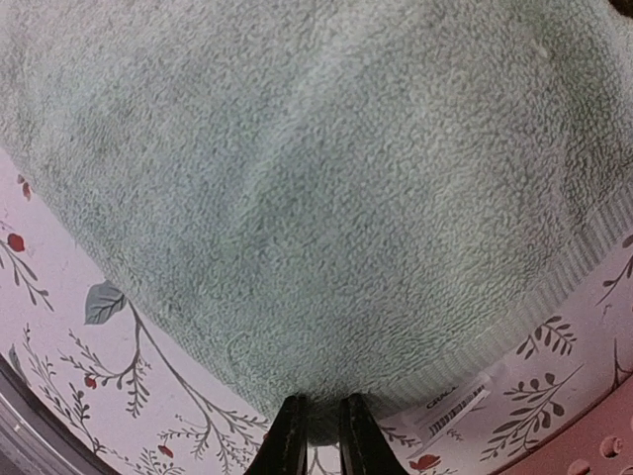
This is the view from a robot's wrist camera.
Q1. Which object lies further away from the lens, the point at (125, 405) or the point at (390, 83)? Use a full sentence.
A1. Between the point at (125, 405) and the point at (390, 83), the one lying at greater depth is the point at (125, 405).

Q2. Which object lies further away from the lens, the point at (46, 376) or the point at (117, 65)? Use a full sentence.
A2. Between the point at (46, 376) and the point at (117, 65), the one lying at greater depth is the point at (46, 376).

Q3. Which object lies further away from the lens, the point at (268, 89) or the point at (200, 427)? Use a full sentence.
A3. Between the point at (268, 89) and the point at (200, 427), the one lying at greater depth is the point at (200, 427).

Q4. If I'm looking through this camera, how far away is the point at (337, 358)? Use meters. Use a full sentence.
A4. Relative to the camera, the point at (337, 358) sits at a depth of 0.088 metres.

Q5. how far the point at (117, 65) from the point at (200, 427)
Use meters. Use a full sentence.
A5. The point at (200, 427) lies at a distance from the point at (117, 65) of about 0.120 metres.

